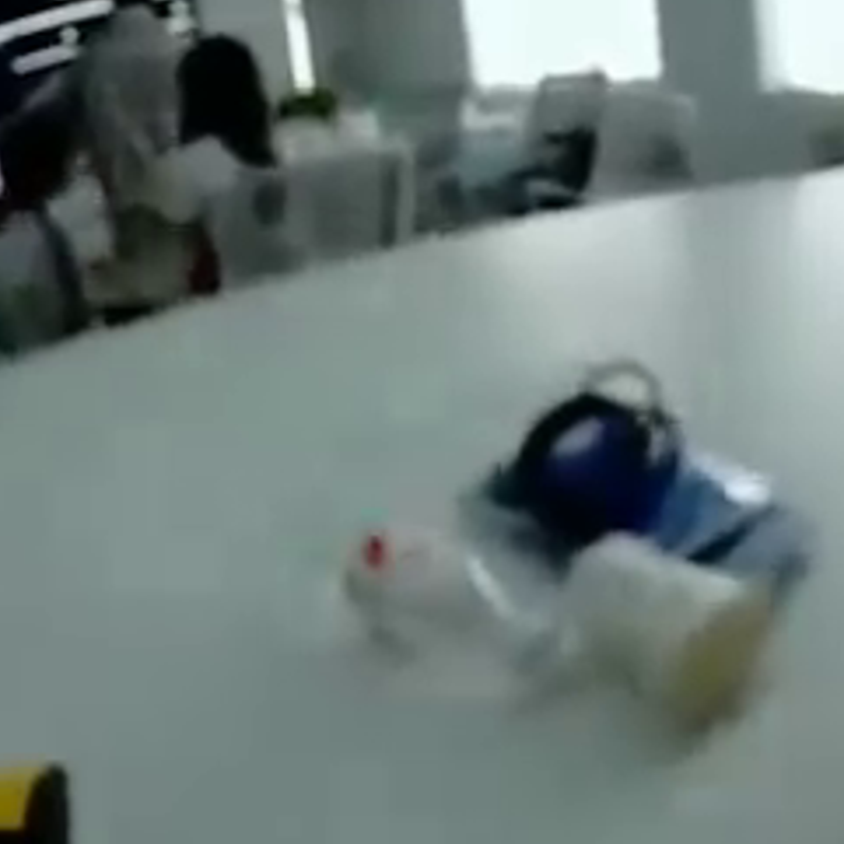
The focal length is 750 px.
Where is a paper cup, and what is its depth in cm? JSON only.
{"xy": [681, 628], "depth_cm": 30.6}
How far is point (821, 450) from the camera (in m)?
0.518
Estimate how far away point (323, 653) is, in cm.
39.6
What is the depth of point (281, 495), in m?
0.546
